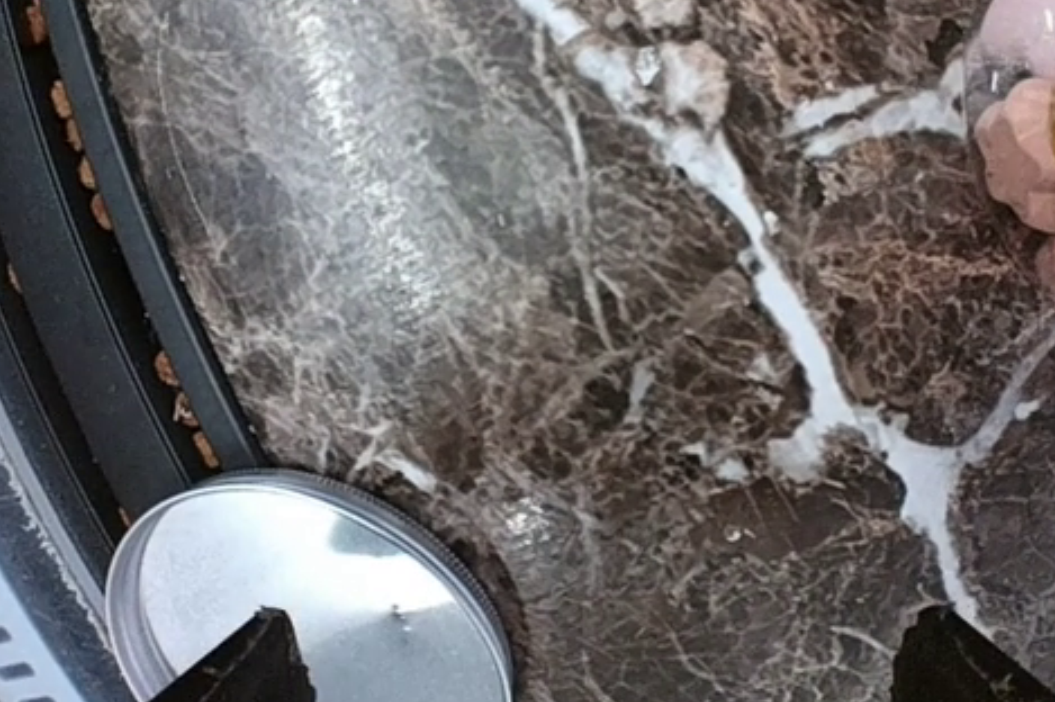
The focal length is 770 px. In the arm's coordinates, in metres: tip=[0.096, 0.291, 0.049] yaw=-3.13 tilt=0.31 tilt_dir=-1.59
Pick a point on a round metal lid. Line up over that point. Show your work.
Round metal lid: pixel (399, 628)
Spot straight below the gripper: (601, 528)
Gap right in the image ≈ -0.040 m
Gap up in the image ≈ -0.024 m
Image right, in the arm's axes = (cos(yaw), sin(yaw)) = (cos(-3.13), sin(-3.13)) = (-1.000, -0.012)
Image up, in the arm's axes = (-sin(yaw), cos(yaw)) = (0.012, -1.000)
Move = gap right · image right + gap up · image up = -0.040 · (-1.000, -0.012) + (-0.024) · (0.012, -1.000) = (0.040, 0.024) m
New position = tip + move = (0.096, 0.291) + (0.040, 0.024) = (0.136, 0.315) m
Length of the move = √(0.040² + 0.024²) = 0.047 m
Lined up before the move (within 0.02 m)? 0.047 ≥ 0.02, so no
